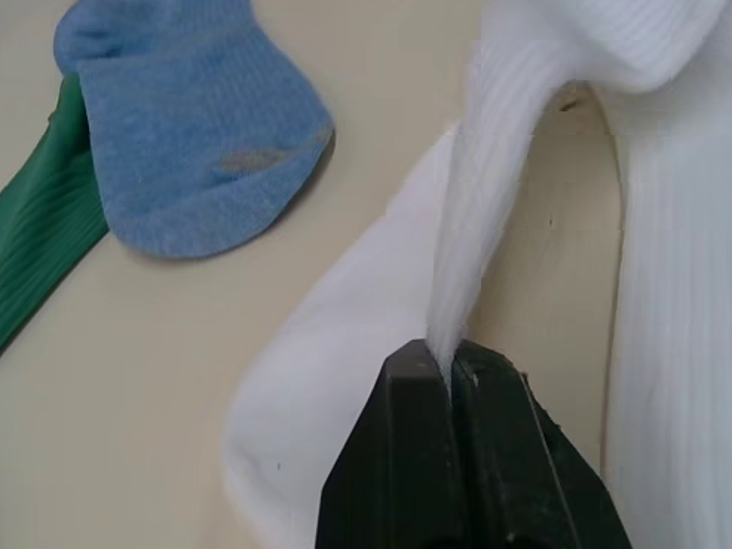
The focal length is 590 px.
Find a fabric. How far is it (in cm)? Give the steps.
Pixel: (210, 129)
Endpoints: (92, 143), (301, 76)
Span in pixels = sqrt((301 - 92)^2 + (143 - 76)^2) = 219 px
Actual span: about 7.9 cm
Depth = focal length * actual span / span in pixels = 590 * 7.9 / 219 = 21.3 cm
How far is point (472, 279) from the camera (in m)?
0.107
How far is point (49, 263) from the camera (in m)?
0.204
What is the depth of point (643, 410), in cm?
11.5
